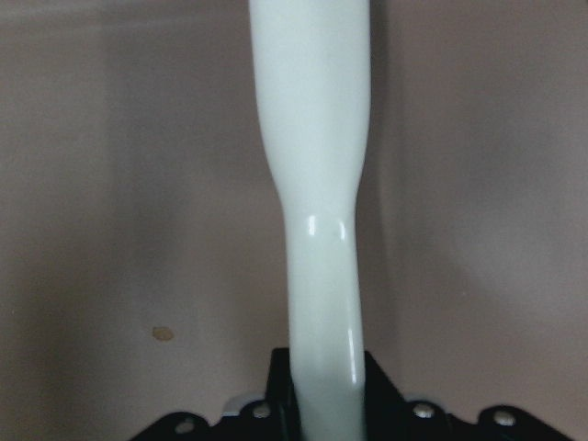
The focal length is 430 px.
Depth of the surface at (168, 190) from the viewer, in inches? approx. 8.0 in
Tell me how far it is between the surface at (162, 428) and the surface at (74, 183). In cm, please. approx. 13.7 cm
